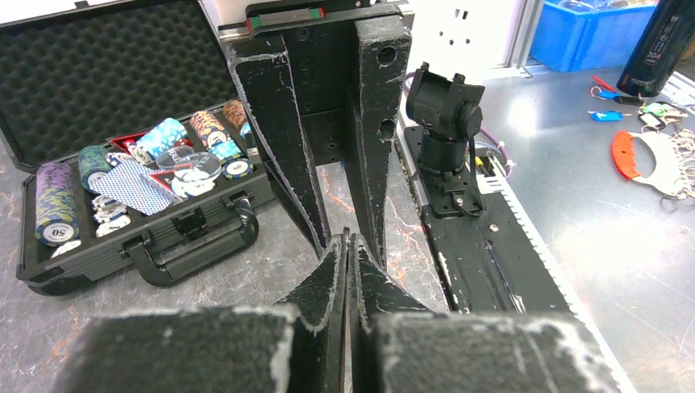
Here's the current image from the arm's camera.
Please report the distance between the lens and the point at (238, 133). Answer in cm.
I'd say 51.5 cm.

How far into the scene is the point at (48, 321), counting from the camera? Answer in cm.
37.7 cm from the camera.

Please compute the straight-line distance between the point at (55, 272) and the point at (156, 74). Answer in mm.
The distance is about 345 mm.

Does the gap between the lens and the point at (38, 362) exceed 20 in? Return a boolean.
false

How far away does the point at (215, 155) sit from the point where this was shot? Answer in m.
0.469 m.

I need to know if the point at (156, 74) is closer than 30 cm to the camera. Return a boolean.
false

